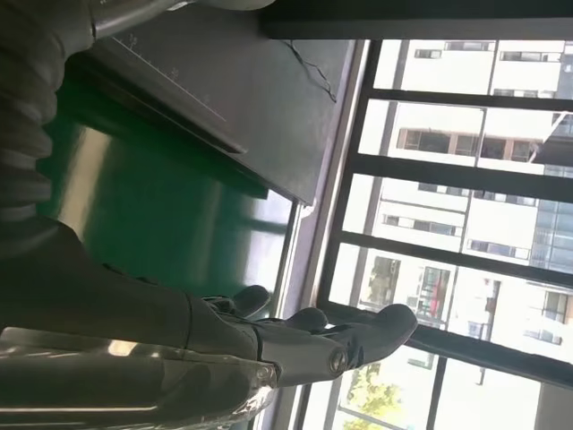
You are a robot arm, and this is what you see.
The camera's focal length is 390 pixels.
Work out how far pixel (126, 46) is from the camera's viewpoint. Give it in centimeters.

29

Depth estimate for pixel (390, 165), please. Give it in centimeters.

295

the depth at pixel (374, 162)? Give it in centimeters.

299

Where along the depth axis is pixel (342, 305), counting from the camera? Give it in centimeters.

294

